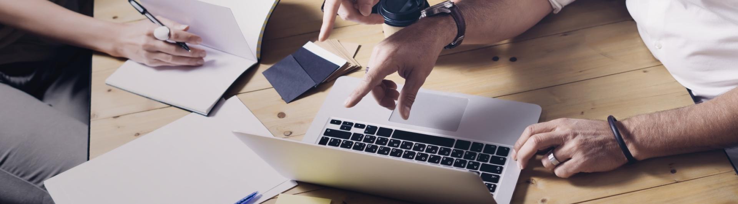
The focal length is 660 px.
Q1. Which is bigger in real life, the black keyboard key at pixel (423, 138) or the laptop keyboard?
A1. the laptop keyboard

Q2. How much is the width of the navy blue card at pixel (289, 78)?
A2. 72 mm

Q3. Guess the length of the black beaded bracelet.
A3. 70 mm

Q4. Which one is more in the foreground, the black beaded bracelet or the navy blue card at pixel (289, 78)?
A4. the black beaded bracelet

